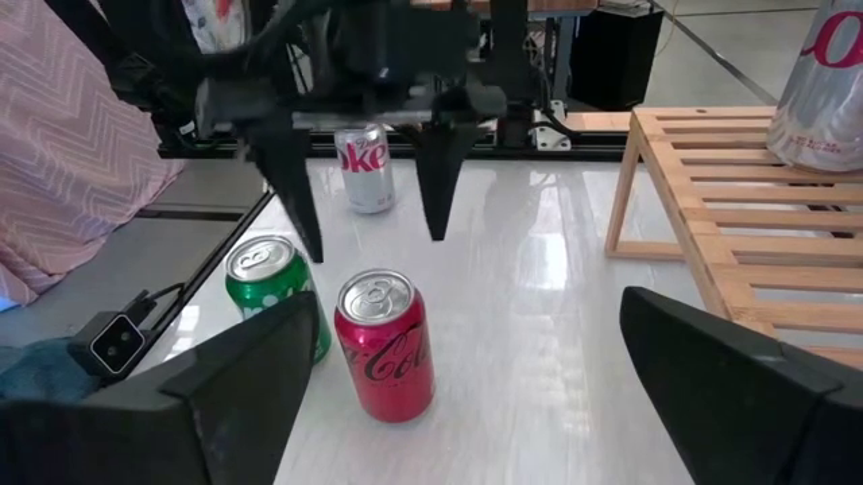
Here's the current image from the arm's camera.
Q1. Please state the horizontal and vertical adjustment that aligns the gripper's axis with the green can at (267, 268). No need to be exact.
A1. 138 mm left, then 83 mm down

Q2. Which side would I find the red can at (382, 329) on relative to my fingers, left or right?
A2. left

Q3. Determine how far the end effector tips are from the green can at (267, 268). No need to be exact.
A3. 268 mm

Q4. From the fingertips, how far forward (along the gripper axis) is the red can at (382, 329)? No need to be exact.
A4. 155 mm

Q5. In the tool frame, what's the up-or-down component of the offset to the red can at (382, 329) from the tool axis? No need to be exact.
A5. 100 mm down

